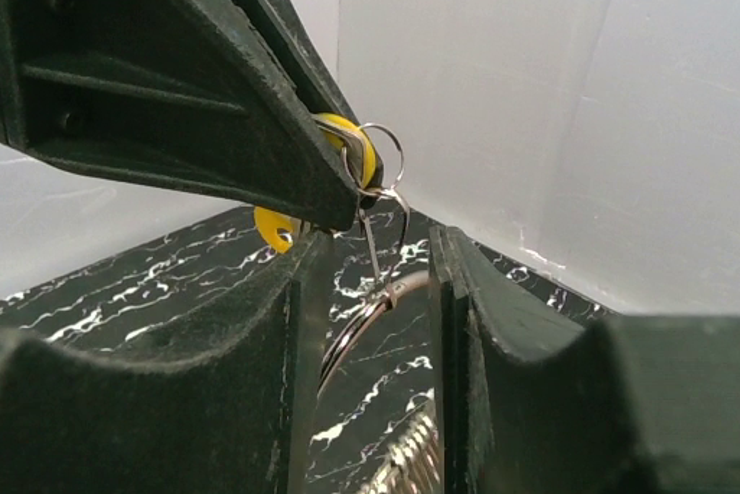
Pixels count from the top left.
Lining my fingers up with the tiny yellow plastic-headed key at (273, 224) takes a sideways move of 1.2 inches left.
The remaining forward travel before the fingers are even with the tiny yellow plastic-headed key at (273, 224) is 0.2 inches.
